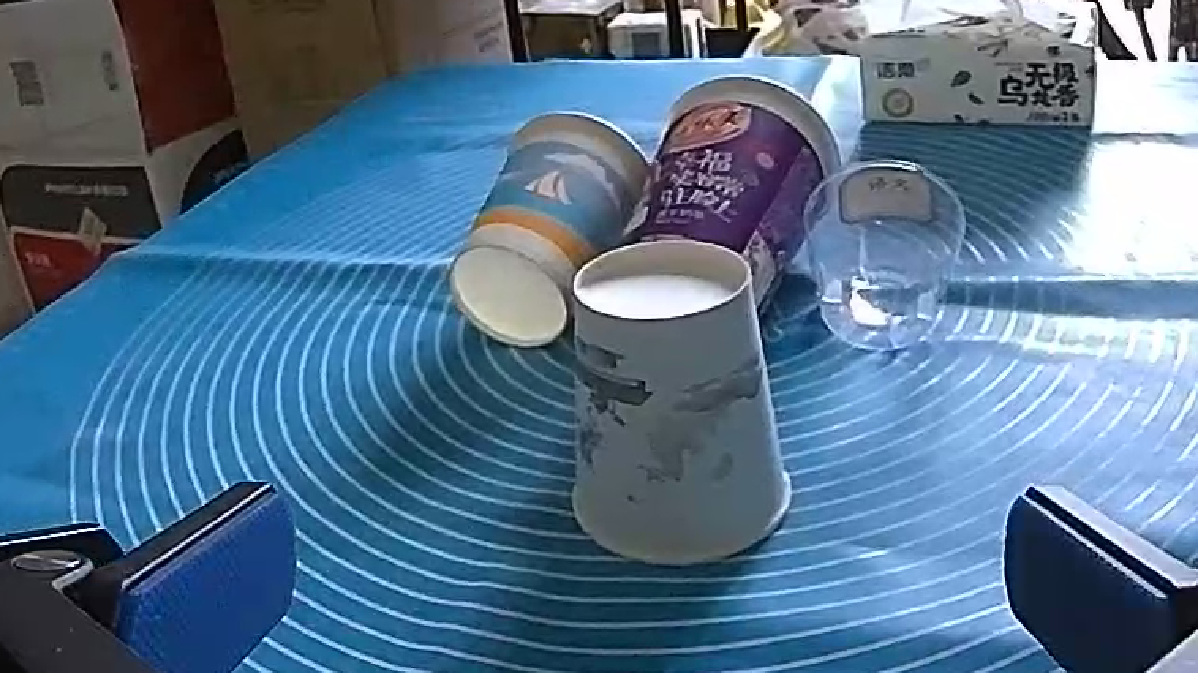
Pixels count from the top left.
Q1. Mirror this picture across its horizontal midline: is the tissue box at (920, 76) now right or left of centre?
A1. Right

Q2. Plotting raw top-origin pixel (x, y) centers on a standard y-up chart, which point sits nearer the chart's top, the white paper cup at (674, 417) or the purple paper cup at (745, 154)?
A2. The white paper cup

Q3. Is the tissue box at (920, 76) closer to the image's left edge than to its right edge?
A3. No

